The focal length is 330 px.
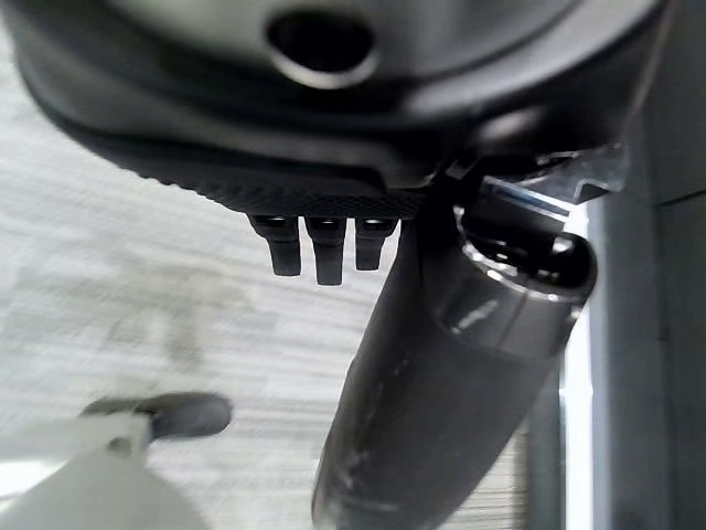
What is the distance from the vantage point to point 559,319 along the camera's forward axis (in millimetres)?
66

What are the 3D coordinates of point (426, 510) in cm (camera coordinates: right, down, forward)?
(1.5, 6.1, 8.8)

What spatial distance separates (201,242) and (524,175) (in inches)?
23.69

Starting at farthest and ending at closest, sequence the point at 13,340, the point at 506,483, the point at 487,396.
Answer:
the point at 506,483 > the point at 13,340 > the point at 487,396

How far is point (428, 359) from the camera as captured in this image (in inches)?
2.91

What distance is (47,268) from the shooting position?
1.609 feet

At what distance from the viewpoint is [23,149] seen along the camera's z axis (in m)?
0.49

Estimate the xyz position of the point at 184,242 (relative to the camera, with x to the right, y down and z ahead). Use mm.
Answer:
(-311, -60, 563)

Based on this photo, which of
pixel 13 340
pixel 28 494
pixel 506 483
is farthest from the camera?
pixel 506 483

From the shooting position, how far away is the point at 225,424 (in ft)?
1.78

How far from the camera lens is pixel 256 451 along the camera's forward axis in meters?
0.58

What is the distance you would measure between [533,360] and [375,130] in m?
0.05

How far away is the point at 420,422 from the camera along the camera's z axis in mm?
78

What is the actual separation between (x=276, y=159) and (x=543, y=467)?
0.84 metres

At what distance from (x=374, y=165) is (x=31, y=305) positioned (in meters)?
0.65

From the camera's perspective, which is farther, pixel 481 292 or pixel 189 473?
pixel 189 473

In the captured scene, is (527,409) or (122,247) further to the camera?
(122,247)

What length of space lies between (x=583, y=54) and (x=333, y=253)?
0.14 metres

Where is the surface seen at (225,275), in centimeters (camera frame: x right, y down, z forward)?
(-25.1, -0.5, 58.3)

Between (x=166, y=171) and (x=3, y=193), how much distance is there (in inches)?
25.85

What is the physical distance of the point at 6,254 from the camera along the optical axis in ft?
1.55

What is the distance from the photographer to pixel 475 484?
8.6cm
